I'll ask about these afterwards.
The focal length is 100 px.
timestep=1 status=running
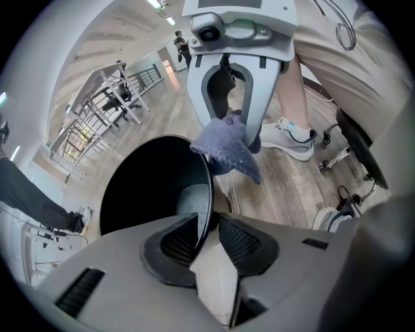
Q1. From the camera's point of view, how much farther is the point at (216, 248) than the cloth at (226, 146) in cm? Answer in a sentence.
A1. The distance from the camera to the point at (216, 248) exceeds that to the cloth at (226, 146) by 16.4 cm.

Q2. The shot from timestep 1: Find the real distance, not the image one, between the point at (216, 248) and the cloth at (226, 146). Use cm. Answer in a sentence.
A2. From the point at (216, 248) to the cloth at (226, 146) it is 31.5 cm.

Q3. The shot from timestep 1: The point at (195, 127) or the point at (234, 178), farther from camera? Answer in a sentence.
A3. Of the point at (195, 127) and the point at (234, 178), the one sitting further away is the point at (195, 127).

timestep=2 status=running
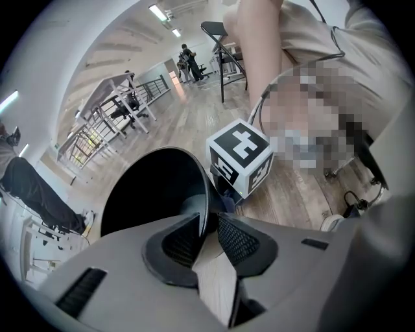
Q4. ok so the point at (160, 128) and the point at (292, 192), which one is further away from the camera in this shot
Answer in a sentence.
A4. Between the point at (160, 128) and the point at (292, 192), the greater distance from the camera belongs to the point at (160, 128).

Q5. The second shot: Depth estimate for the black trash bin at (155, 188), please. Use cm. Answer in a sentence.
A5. The black trash bin at (155, 188) is at a depth of 23.1 cm.

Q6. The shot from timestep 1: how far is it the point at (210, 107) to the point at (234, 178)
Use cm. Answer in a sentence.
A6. The point at (234, 178) lies at a distance from the point at (210, 107) of about 29.0 cm.

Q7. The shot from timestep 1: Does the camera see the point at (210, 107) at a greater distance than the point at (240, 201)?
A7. No.

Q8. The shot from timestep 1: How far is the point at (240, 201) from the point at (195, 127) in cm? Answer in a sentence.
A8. The real-world distance between the point at (240, 201) and the point at (195, 127) is approximately 49.5 cm.

